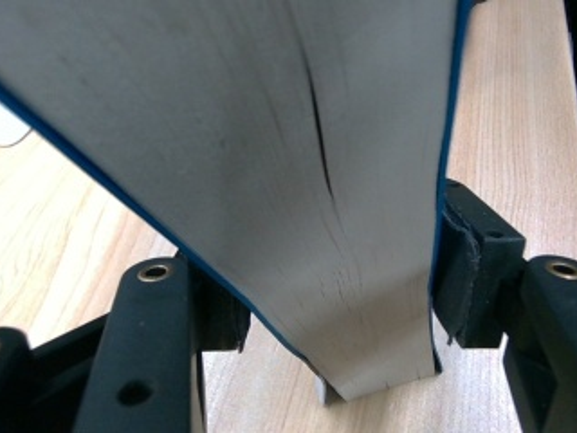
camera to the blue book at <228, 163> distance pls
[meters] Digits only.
0.061
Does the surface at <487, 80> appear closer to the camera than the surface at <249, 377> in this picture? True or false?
false
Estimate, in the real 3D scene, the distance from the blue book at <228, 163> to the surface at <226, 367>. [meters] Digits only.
0.123
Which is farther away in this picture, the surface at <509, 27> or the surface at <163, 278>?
surface at <509, 27>
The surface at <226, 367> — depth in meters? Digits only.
0.160
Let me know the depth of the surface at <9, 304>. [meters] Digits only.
0.202
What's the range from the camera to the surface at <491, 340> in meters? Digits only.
0.083
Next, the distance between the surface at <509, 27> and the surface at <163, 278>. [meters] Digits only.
0.284
